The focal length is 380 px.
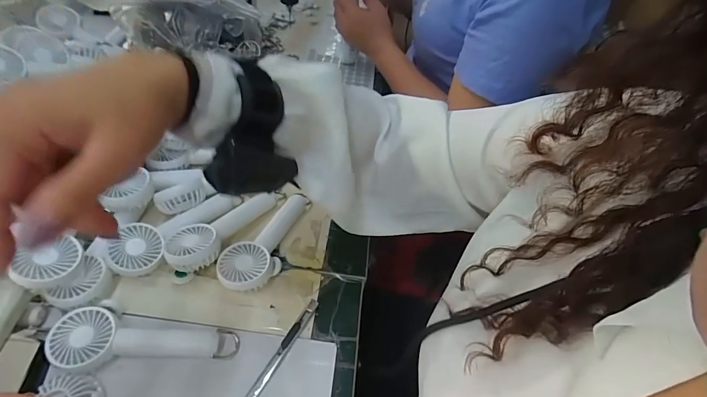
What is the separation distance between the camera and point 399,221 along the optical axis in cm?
38.4

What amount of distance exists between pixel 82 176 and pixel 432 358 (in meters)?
0.250

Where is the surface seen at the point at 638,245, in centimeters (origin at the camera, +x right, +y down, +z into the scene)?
(13.2, 2.2, 17.7)

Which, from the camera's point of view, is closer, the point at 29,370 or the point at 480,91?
the point at 29,370

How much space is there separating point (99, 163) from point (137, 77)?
5.4 cm

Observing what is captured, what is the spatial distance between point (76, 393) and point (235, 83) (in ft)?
0.995

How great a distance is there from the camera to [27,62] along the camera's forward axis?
45.2 cm

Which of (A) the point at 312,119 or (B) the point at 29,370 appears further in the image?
(B) the point at 29,370

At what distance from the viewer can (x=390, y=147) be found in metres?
0.339

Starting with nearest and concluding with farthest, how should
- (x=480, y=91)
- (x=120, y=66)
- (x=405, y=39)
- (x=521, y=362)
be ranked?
(x=120, y=66) < (x=521, y=362) < (x=480, y=91) < (x=405, y=39)

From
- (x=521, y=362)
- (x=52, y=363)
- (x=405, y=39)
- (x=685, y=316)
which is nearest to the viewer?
(x=685, y=316)

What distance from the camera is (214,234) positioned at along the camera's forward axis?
42.9 cm

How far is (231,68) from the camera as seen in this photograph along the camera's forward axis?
0.259m

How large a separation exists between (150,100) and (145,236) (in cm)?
25.8

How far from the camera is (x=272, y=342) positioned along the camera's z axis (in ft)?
1.306

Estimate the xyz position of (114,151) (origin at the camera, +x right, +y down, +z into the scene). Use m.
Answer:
(-0.119, -0.024, 0.190)

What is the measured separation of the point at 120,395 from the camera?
354 millimetres

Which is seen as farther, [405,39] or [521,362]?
[405,39]

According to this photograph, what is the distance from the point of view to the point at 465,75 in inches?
20.65

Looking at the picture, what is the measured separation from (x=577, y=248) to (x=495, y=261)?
49mm

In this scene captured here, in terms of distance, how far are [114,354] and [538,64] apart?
0.573 m

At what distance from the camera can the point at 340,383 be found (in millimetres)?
379

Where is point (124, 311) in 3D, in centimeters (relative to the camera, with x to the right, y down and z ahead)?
(-24.2, 12.0, 40.2)
